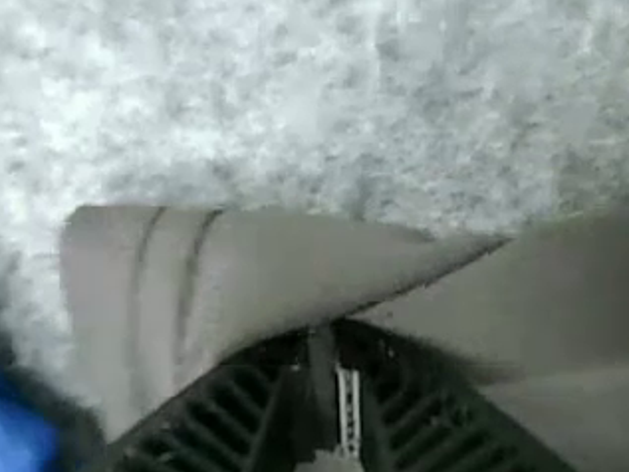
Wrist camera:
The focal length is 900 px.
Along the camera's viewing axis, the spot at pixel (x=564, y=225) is 120 mm out.
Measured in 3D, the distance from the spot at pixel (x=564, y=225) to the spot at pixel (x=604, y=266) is 9 mm.
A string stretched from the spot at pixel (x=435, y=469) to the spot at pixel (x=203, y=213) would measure 45 mm.
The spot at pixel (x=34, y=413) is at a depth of 136 mm.
